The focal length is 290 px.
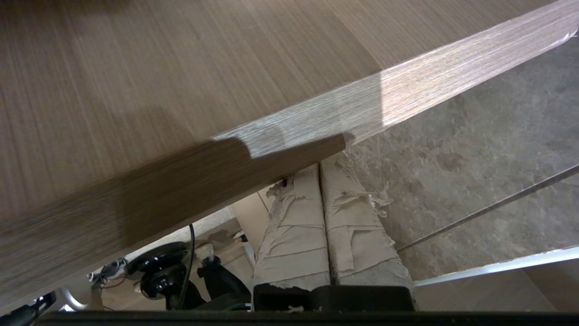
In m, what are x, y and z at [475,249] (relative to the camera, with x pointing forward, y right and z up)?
(0.372, 0.238, -0.107)

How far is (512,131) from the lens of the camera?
0.897ft

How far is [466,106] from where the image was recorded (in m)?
0.305

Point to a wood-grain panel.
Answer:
(407,86)

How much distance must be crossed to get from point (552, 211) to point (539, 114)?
0.314ft

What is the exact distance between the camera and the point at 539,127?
0.252 meters

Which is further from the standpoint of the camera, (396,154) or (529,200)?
(396,154)

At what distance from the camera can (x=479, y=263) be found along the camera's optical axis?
37.6 centimetres

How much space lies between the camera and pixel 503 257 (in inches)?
13.37

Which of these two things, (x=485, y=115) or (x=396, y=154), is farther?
(x=396, y=154)

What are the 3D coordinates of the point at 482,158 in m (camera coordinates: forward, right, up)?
(0.312, 0.208, 0.008)

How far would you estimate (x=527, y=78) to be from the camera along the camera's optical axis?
24.4 cm

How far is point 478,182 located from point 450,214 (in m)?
0.076

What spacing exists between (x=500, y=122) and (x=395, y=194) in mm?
224

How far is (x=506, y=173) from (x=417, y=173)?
0.126 metres

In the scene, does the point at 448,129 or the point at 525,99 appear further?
the point at 448,129

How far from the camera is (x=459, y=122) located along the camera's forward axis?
12.62 inches

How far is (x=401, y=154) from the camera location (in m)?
0.429
